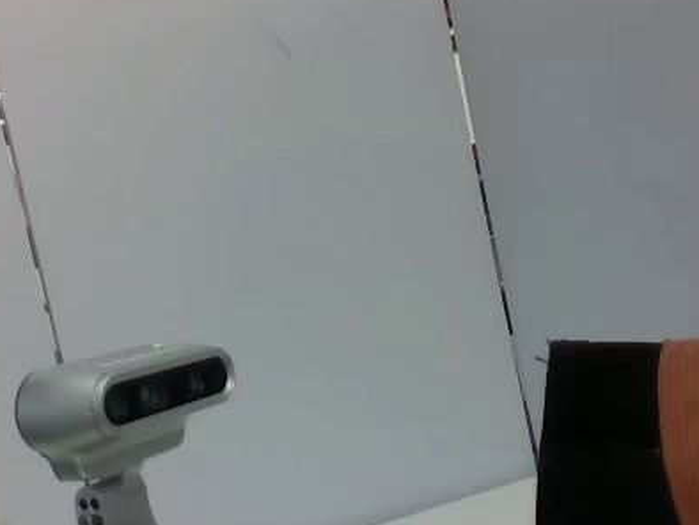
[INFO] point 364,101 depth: 0.95 meters.
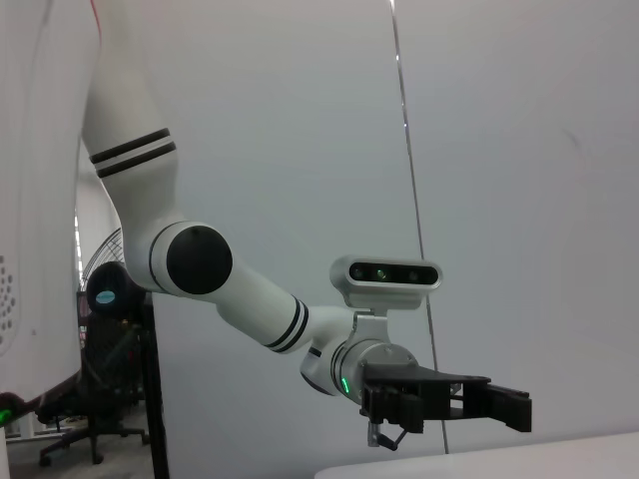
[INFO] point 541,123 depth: 0.87 meters.
